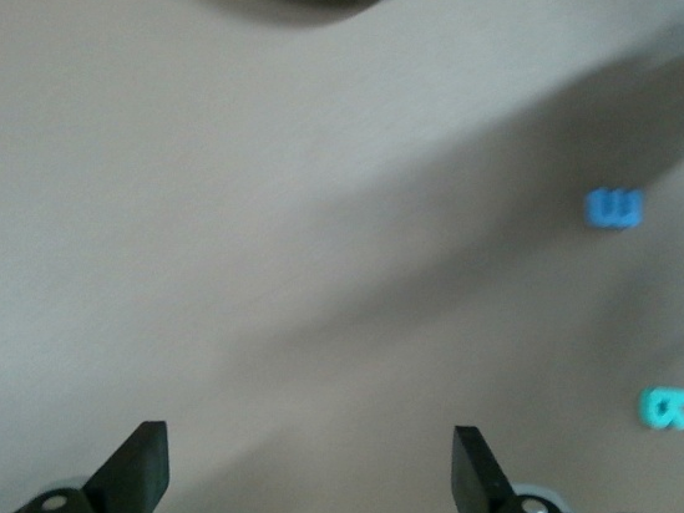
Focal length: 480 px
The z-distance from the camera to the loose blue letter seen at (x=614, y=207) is 320 millimetres.
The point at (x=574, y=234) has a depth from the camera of 319 millimetres.
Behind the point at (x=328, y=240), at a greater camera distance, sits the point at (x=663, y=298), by 58 millimetres.
